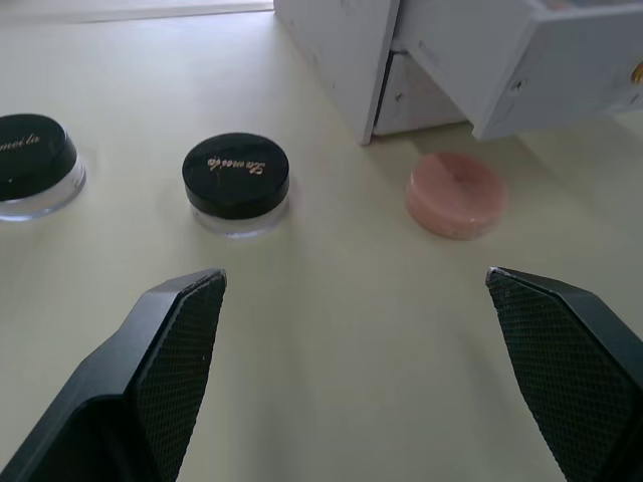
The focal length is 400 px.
If the compact located at (41, 168) tows the pink disc located at (456, 196) behind it, which way is the pair heading in the image, right or left? Answer: left
If a robot asked for the rightmost of the compact located at (41, 168) and the pink disc located at (456, 196) picked the compact located at (41, 168), did it make a mistake? Answer: yes
